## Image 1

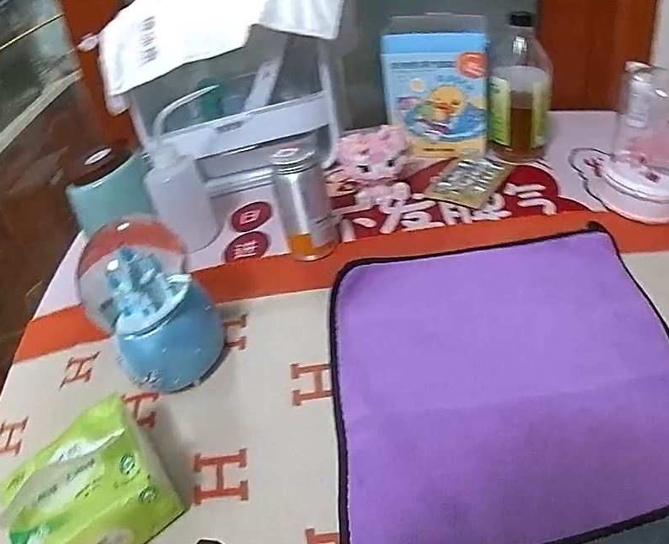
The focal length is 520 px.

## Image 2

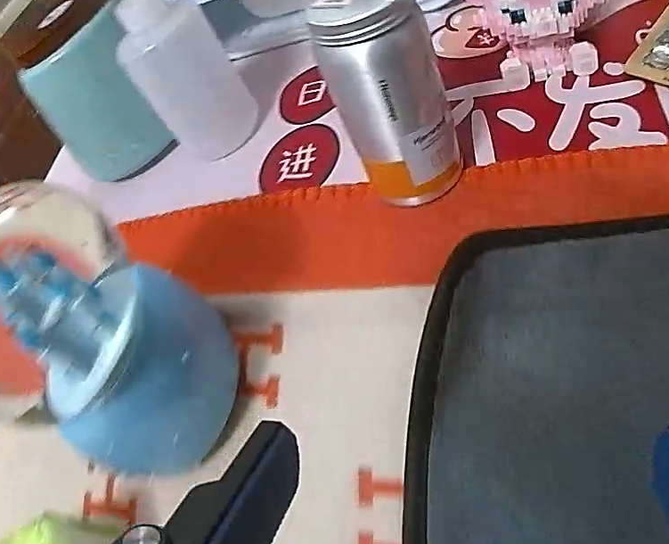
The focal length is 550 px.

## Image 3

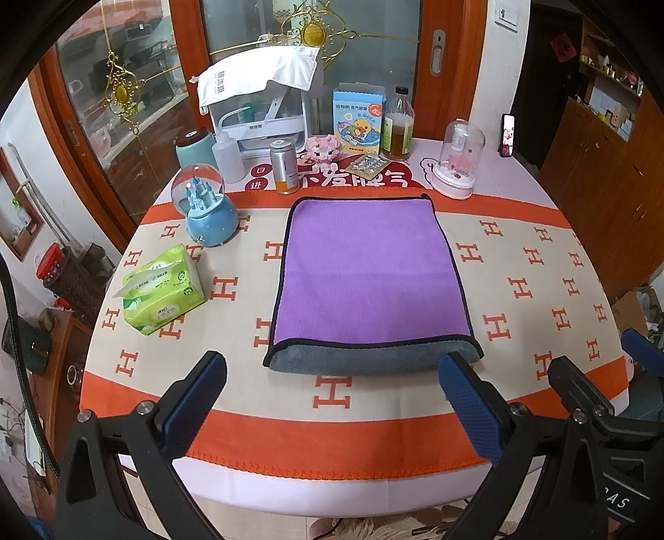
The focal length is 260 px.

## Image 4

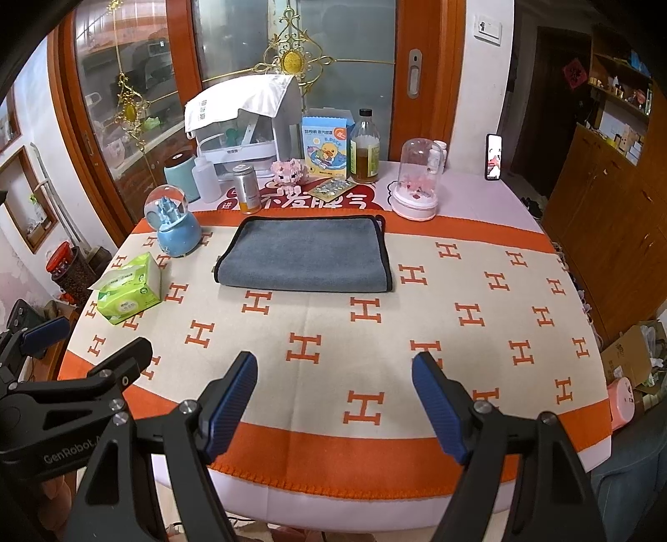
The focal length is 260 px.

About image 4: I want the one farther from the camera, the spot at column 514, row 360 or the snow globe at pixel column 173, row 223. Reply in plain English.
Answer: That would be the snow globe at pixel column 173, row 223.
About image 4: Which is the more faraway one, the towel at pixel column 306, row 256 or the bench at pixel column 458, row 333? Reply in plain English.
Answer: The towel is the more distant one.
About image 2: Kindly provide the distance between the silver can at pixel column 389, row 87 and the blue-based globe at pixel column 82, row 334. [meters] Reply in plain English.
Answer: Best guess: 0.167 metres.
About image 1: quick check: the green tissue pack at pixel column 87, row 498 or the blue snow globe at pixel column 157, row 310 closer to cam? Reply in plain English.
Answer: Should be the green tissue pack.
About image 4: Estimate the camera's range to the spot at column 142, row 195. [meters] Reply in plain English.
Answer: That's 1.056 metres.
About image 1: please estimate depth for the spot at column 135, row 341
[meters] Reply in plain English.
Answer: I'd say 0.410 metres.
